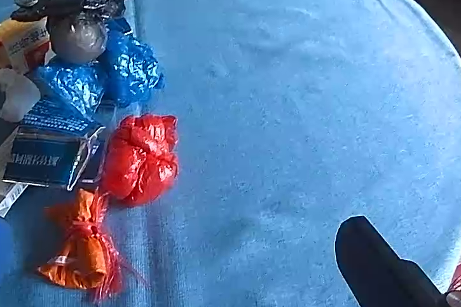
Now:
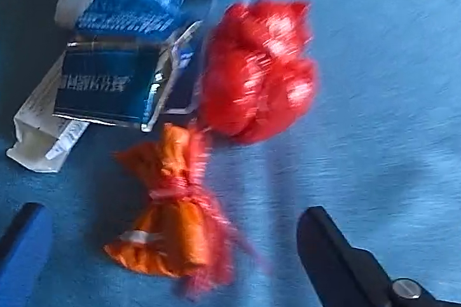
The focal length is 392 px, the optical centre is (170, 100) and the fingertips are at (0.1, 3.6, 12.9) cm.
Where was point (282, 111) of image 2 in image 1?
[154, 185]
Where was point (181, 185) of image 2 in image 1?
[89, 227]
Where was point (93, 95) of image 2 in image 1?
[34, 167]
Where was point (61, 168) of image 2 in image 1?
[6, 216]
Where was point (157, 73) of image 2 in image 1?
[77, 156]
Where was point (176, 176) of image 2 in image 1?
[86, 221]
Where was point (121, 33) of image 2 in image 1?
[54, 129]
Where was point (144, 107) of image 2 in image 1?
[69, 176]
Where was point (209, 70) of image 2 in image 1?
[108, 157]
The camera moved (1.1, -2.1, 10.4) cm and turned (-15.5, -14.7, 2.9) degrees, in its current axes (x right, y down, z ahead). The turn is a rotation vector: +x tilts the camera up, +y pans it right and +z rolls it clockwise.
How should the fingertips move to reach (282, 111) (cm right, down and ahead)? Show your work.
Match in image 1: (154, 185)
Lens distortion: too large to triangulate
Depth by eye ~ 17.4 cm
Right of the camera = (x - centre x) * depth / focal length = (282 - 170) * 17.4 / 392 = 5.0 cm
Down from the camera = (y - centre y) * depth / focal length = (111 - 100) * 17.4 / 392 = 0.5 cm
From the fingertips = (right, down, depth) - fingertips = (5.0, 0.5, 17.4) - (0.1, 3.6, 12.9) = (4.9, -3.1, 4.5) cm
Would the fingertips close on that exact spot? no
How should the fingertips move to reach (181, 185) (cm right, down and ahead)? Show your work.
Match in image 1: (89, 227)
Lens distortion: too large to triangulate
Depth by eye ~ 17.1 cm
Right of the camera = (x - centre x) * depth / focal length = (181 - 170) * 17.1 / 392 = 0.5 cm
Down from the camera = (y - centre y) * depth / focal length = (185 - 100) * 17.1 / 392 = 3.7 cm
From the fingertips = (right, down, depth) - fingertips = (0.5, 3.7, 17.1) - (0.1, 3.6, 12.9) = (0.4, 0.1, 4.2) cm
Would the fingertips close on that exact spot? no
